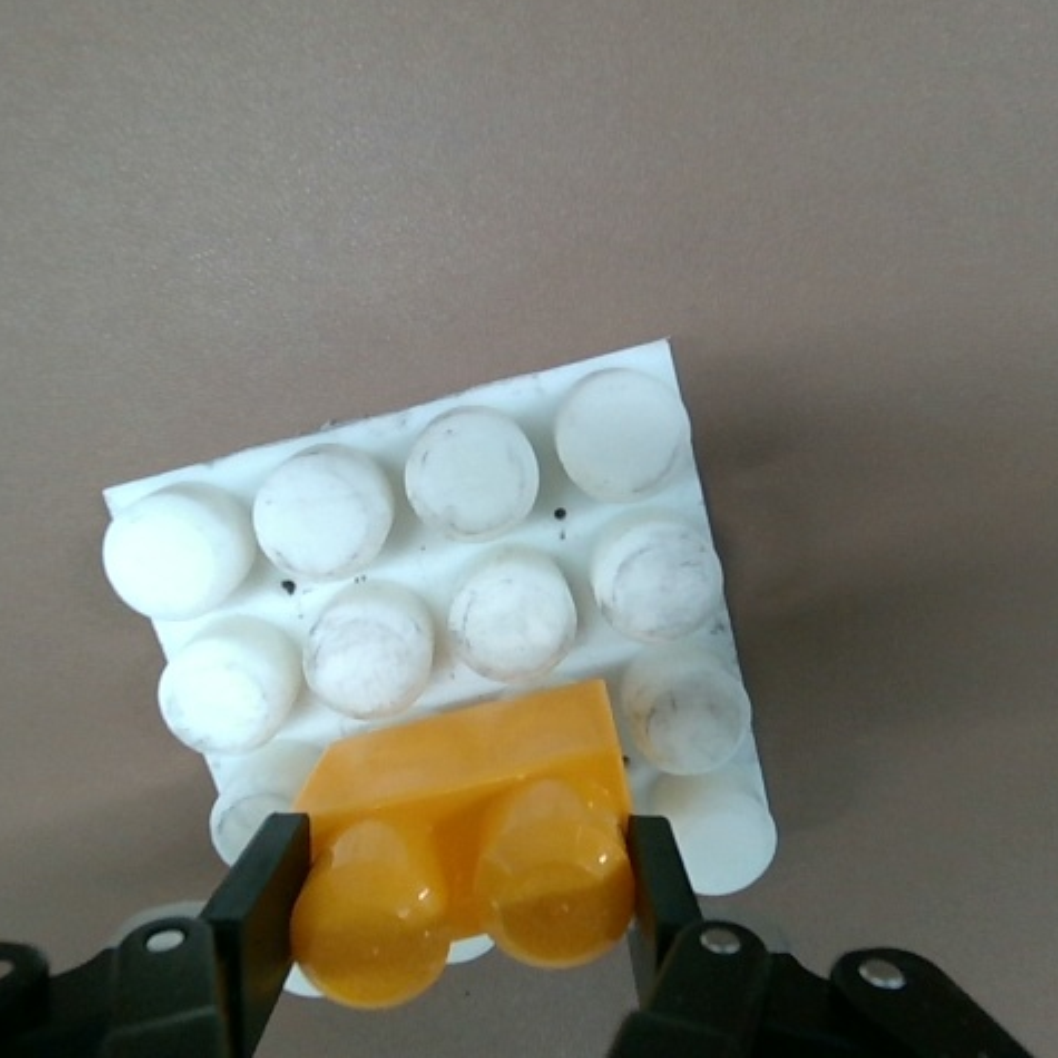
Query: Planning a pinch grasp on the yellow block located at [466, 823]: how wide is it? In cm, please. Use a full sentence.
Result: The width across the yellow block located at [466, 823] works out to 5.8cm.
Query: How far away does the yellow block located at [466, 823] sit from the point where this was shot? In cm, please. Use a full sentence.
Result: The distance from the camera to the yellow block located at [466, 823] is 15.8cm.
